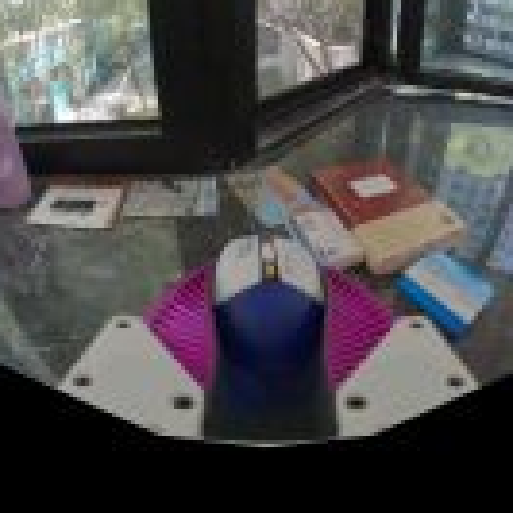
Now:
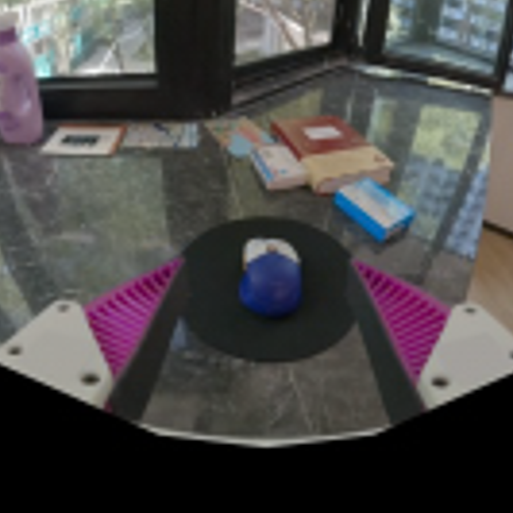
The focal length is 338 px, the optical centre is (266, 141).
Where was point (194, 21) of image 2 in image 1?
[203, 51]
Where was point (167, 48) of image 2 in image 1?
[172, 84]
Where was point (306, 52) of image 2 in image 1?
[336, 75]
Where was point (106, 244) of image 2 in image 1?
hidden
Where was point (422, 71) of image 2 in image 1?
[459, 87]
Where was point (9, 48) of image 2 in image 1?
out of view
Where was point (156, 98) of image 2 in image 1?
[162, 147]
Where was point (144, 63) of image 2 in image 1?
[146, 105]
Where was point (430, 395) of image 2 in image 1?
on the gripper
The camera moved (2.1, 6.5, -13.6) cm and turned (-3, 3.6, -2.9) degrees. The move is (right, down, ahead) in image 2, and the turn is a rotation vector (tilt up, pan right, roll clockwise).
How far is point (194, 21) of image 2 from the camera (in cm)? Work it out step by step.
Same point in image 1: (203, 51)
Lens distortion: too large to triangulate
Depth by eye: about 61.0 cm
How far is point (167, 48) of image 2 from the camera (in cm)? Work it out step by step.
Same point in image 1: (172, 84)
Lens distortion: too large to triangulate
Depth by eye: about 62.4 cm
